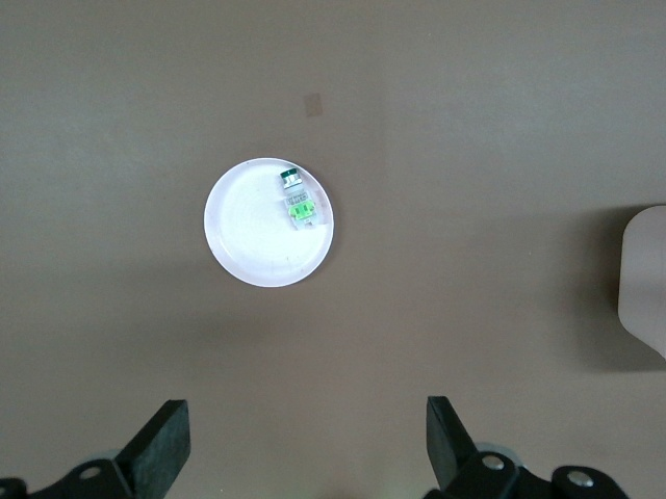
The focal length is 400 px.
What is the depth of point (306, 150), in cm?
57.3
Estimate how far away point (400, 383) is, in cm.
63.4
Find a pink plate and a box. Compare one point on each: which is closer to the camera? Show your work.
Pink plate: pixel (245, 251), depth ≈ 59.9 cm
Box: pixel (645, 282), depth ≈ 52.9 cm
Comparison: 52.9 < 59.9
Closer to the camera: box
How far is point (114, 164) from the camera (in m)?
0.582
